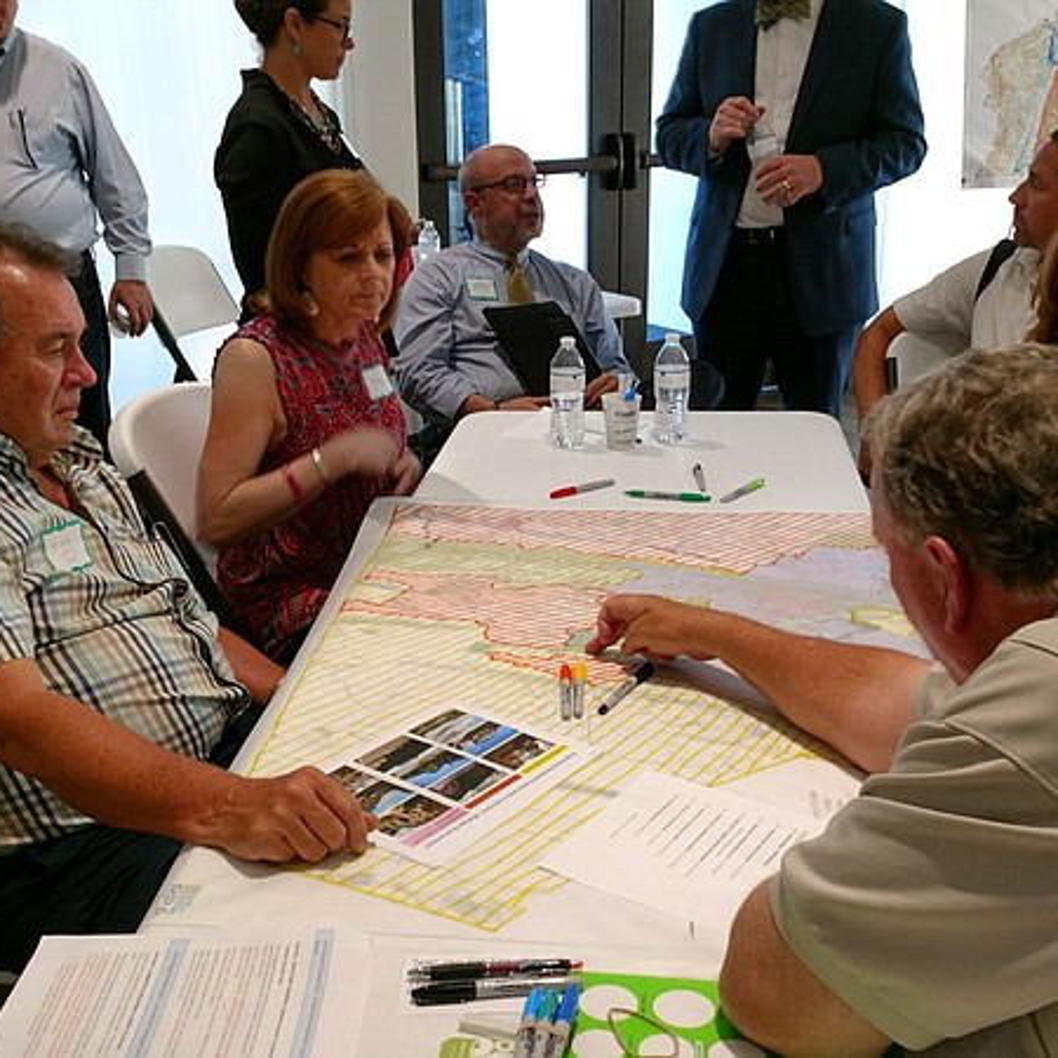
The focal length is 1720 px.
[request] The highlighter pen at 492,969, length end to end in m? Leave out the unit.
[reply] 0.15
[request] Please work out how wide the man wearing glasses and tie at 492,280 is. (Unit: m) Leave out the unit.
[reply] 0.48
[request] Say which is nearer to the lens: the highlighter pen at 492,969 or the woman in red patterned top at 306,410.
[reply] highlighter pen
